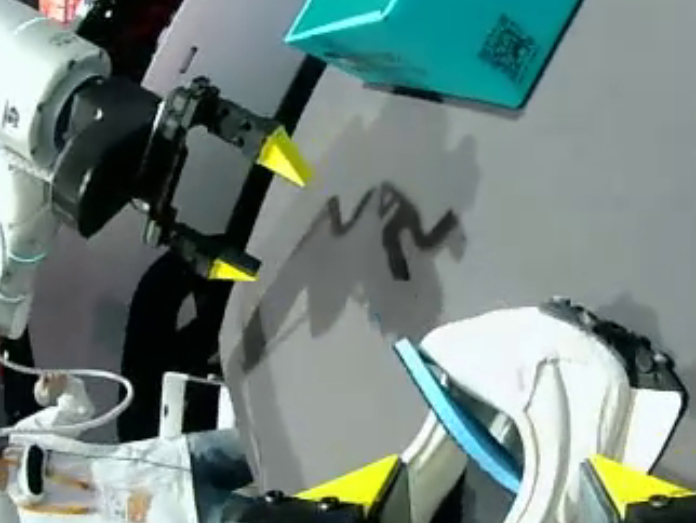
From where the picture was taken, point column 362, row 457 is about 415 mm away.
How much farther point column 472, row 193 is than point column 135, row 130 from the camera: 98 mm.
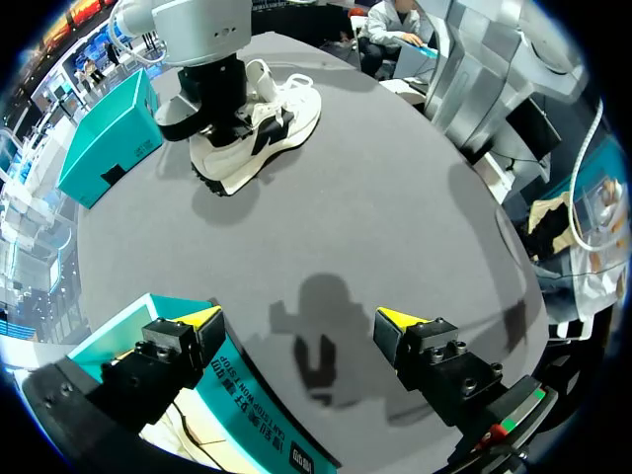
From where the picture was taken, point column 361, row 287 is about 290 mm away.
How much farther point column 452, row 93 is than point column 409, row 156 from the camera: 94 mm.
